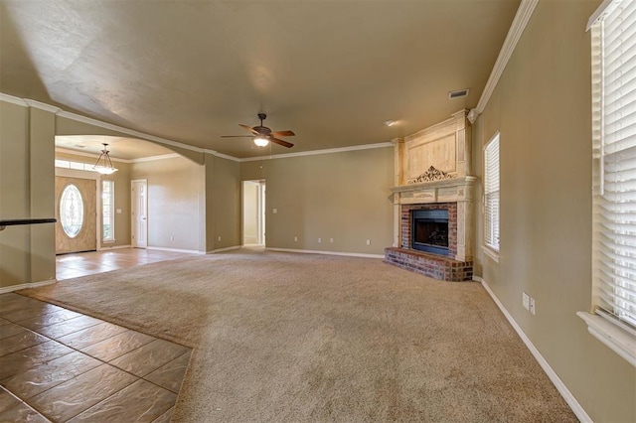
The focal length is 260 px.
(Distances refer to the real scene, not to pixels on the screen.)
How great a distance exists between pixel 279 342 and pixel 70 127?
507 cm

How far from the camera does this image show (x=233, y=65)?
295 centimetres

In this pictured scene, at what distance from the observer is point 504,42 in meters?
2.57

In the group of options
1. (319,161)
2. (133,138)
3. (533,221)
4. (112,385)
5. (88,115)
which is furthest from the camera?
(319,161)

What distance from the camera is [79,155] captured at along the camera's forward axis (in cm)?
721

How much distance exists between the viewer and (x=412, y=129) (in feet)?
17.6

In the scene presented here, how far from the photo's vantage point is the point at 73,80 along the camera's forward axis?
10.8 ft

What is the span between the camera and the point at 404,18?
226cm

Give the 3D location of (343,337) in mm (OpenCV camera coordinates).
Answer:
(228, 1129, 2357)

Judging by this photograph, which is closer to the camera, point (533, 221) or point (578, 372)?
point (578, 372)

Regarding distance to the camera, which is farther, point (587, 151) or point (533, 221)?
point (533, 221)

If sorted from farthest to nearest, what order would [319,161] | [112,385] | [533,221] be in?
1. [319,161]
2. [533,221]
3. [112,385]

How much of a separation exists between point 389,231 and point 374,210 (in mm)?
638

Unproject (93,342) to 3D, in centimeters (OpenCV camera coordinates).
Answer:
(-198, 116, 232)

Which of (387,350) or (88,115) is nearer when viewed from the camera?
(387,350)

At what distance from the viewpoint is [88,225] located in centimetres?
747

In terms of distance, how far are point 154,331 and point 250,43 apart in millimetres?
2936

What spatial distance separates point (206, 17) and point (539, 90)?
2.72m

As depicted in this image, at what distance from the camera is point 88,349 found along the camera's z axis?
2.21m

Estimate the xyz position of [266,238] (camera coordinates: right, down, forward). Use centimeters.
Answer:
(-155, 83, 793)

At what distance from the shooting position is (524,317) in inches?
89.2

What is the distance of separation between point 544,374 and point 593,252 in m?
1.05

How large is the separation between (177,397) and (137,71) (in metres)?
3.40
